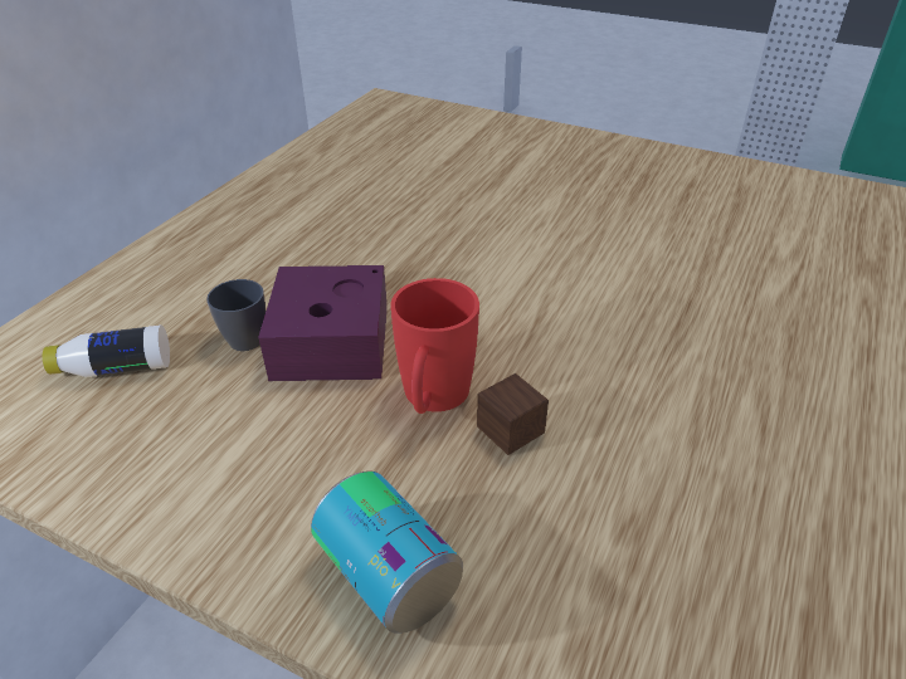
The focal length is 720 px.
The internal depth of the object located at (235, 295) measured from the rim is 57 mm.
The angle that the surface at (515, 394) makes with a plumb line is 90 deg.
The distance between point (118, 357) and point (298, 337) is 194 mm.
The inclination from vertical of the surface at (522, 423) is 1 deg.
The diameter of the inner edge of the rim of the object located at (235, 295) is 56 mm.
